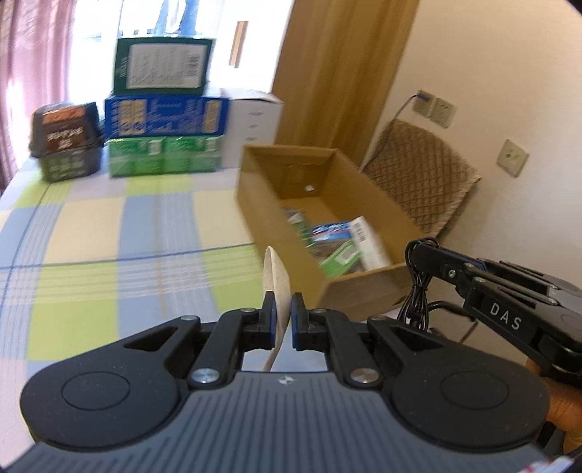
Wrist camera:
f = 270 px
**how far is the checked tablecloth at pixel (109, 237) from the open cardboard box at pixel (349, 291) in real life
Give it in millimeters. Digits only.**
397

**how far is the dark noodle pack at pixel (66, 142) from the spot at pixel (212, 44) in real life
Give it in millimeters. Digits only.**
366

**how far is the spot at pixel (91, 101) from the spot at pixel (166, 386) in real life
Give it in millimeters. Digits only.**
628

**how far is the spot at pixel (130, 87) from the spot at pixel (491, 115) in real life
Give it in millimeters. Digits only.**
949

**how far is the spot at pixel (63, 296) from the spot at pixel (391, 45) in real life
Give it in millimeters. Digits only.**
1158

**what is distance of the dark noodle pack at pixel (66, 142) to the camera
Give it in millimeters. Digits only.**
405

